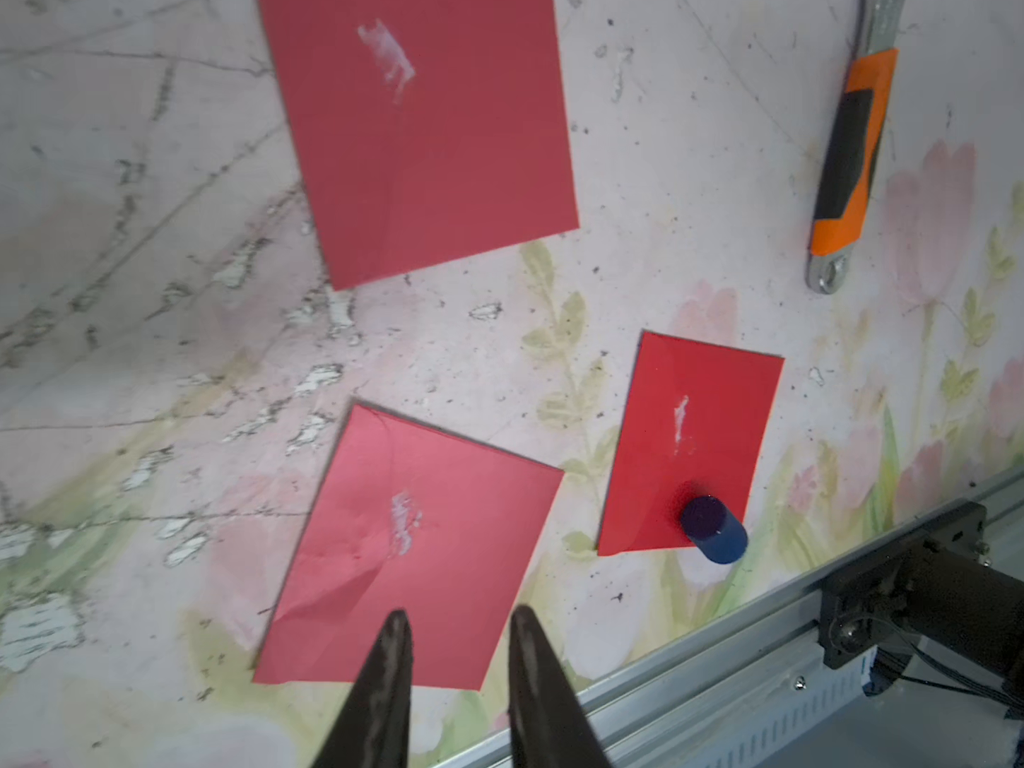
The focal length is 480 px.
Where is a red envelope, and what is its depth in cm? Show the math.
Position in the image: (704, 389)
Edge pixels: (669, 547), (713, 344)
Size in the image = sqrt((713 - 669)^2 + (547 - 344)^2) = 208 px
Real size: about 10.9 cm
Distance from the camera = focal length * real size / size in the image = 480 * 10.9 / 208 = 25.2 cm
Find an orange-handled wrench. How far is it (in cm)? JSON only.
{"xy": [873, 45], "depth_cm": 24.6}
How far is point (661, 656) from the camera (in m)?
0.28
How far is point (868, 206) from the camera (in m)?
0.28
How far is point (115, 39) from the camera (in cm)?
13.8
